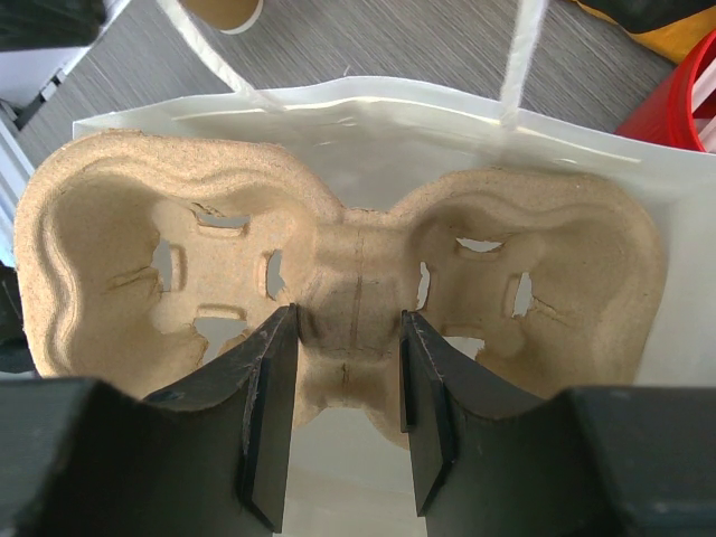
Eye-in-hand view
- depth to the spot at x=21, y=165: 20 inches
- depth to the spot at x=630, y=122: 12 inches
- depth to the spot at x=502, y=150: 6 inches
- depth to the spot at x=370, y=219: 6 inches
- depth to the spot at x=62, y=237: 5 inches
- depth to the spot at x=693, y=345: 5 inches
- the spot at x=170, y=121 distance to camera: 6 inches
